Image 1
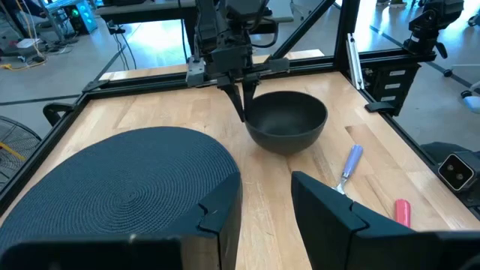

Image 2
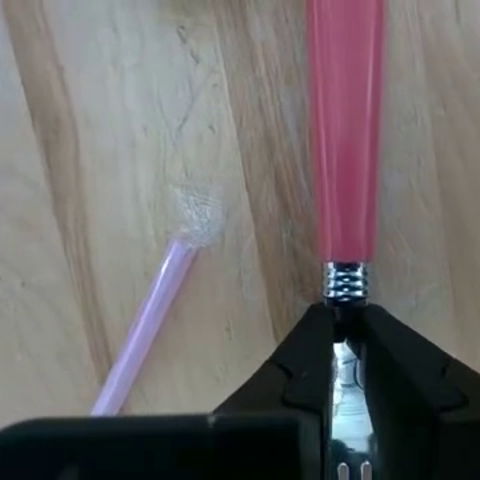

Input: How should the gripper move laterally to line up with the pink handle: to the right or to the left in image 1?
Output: right
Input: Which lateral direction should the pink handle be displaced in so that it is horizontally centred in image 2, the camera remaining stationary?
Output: left
